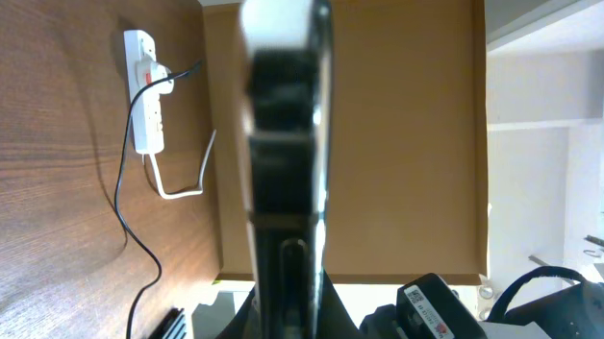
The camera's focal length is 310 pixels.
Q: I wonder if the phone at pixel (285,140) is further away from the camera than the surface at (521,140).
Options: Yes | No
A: No
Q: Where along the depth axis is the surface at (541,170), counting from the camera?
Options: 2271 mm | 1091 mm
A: 2271 mm
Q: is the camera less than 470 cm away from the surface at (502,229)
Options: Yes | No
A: Yes
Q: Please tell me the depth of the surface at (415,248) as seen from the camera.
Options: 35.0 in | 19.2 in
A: 35.0 in
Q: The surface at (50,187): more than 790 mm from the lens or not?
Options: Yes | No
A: No
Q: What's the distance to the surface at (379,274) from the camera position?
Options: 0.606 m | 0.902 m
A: 0.902 m
